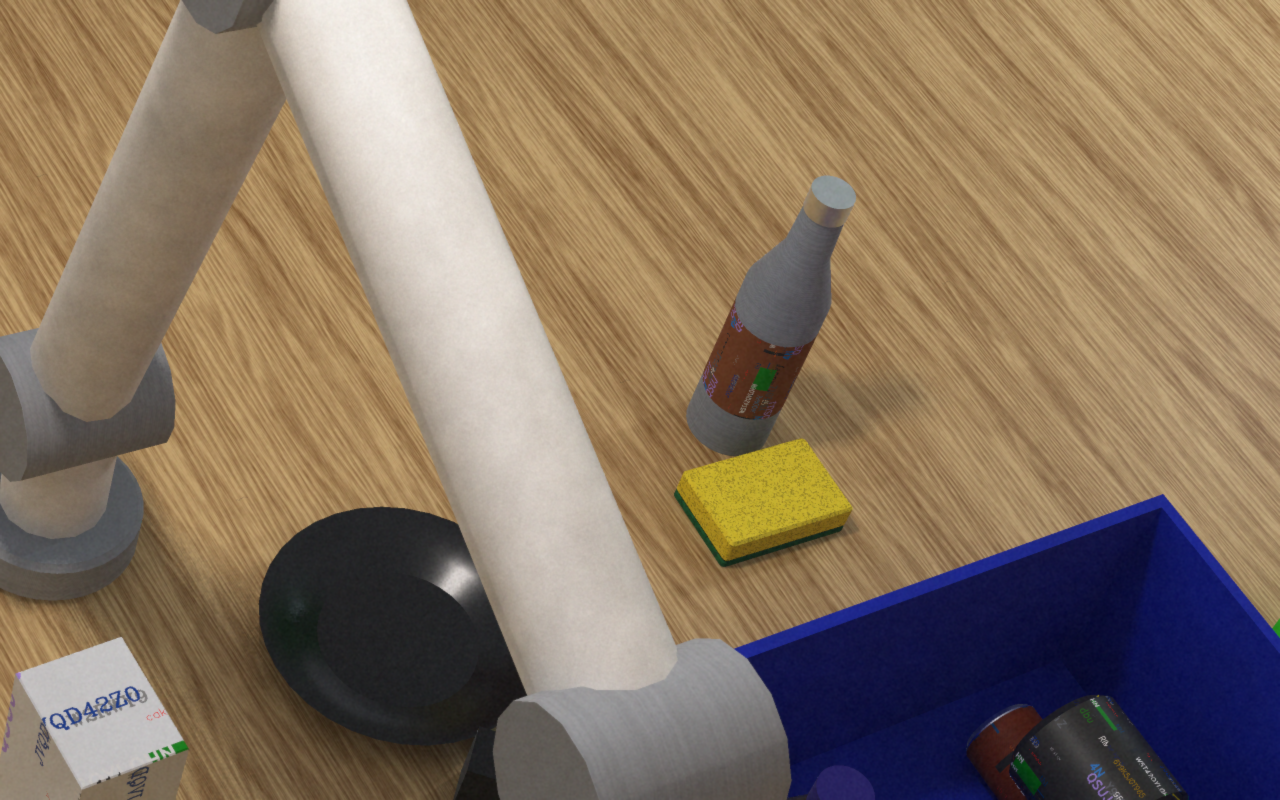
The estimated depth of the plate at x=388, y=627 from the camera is 1.7 m.
